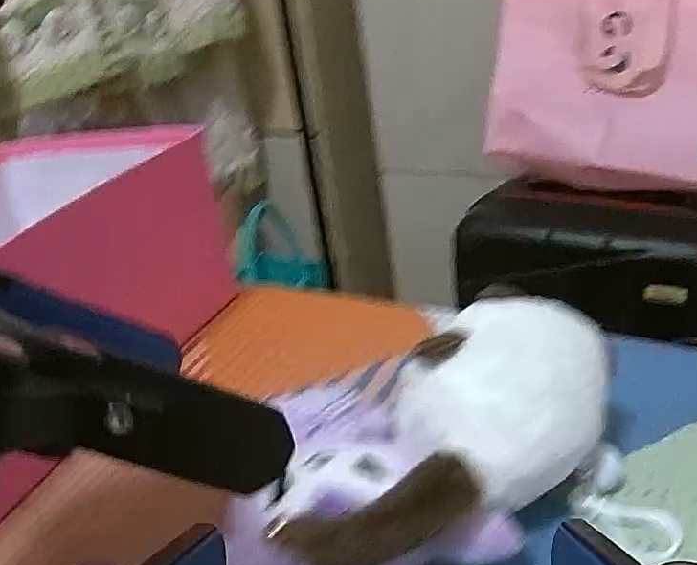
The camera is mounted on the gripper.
Which of the spot at column 377, row 86 and the white plush at column 513, row 402 is at the greater distance from the camera? Answer: The spot at column 377, row 86 is further.
Which of the spot at column 171, row 453 and the spot at column 573, row 337 is at the greater distance from the camera? Answer: The spot at column 573, row 337 is further.
Which of the spot at column 436, row 373 and the spot at column 337, row 87 is at the greater distance from the camera? Answer: The spot at column 337, row 87 is further.
Which of the spot at column 524, row 112 and the spot at column 528, row 507 is at the greater distance from the camera? Answer: The spot at column 524, row 112 is further.
how far between the spot at column 377, row 86 and the white plush at column 513, row 402 Answer: It's about 917 millimetres.
